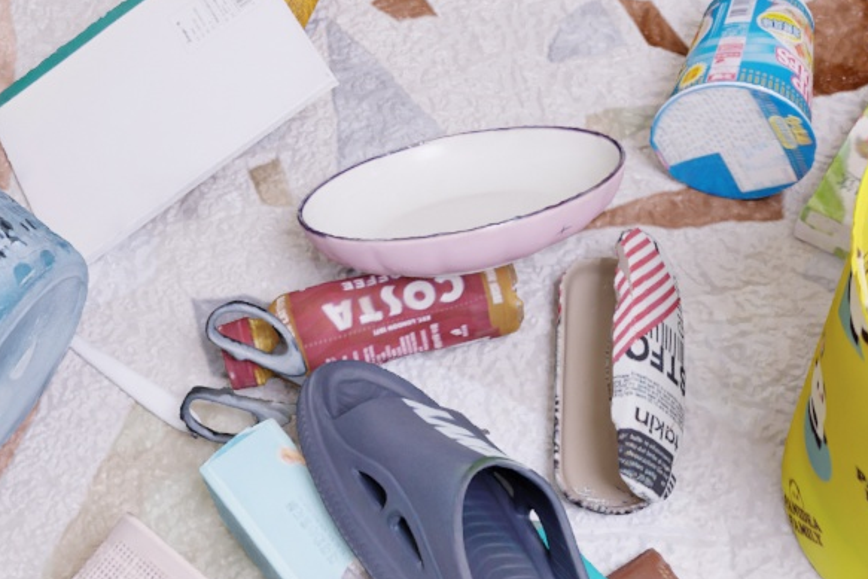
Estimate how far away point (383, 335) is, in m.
0.77
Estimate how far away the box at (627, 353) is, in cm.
78.1
